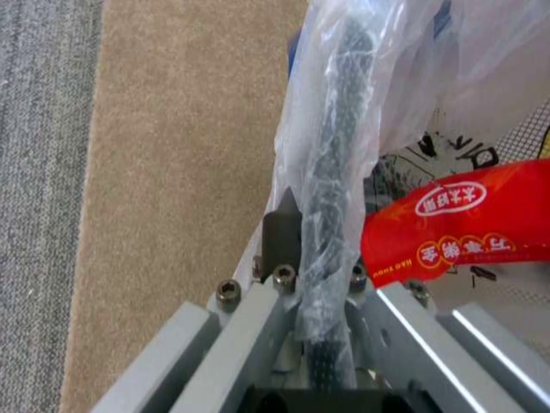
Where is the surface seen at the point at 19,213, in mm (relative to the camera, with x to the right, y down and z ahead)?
(-319, 5, 348)

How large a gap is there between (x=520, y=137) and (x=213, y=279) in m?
0.341

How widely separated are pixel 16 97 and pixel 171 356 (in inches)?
17.70

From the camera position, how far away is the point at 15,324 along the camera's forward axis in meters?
0.333

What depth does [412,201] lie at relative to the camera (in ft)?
0.708

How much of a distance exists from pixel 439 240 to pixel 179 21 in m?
0.415

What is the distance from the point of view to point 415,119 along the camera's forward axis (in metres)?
0.193

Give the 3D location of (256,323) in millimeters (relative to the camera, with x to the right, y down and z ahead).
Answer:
(-5, 24, 79)

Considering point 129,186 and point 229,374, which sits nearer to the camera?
point 229,374

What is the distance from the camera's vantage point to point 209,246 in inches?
15.38

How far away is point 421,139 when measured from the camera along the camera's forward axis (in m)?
0.226

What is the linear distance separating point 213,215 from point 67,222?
0.606 ft

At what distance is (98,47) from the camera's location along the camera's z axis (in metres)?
0.396

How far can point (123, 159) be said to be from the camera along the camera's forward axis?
14.92 inches

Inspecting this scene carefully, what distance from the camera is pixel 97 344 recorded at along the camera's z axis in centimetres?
34.9

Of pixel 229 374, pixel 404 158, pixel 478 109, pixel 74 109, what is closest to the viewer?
pixel 229 374

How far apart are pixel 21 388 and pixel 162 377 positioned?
0.396 metres

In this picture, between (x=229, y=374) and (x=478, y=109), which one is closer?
(x=229, y=374)

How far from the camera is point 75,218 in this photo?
36.3cm

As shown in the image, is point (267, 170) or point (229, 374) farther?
point (267, 170)

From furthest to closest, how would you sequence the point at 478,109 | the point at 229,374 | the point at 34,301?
the point at 34,301 > the point at 478,109 > the point at 229,374

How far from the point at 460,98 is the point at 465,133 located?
26mm

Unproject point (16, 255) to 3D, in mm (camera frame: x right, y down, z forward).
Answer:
(-317, 43, 342)
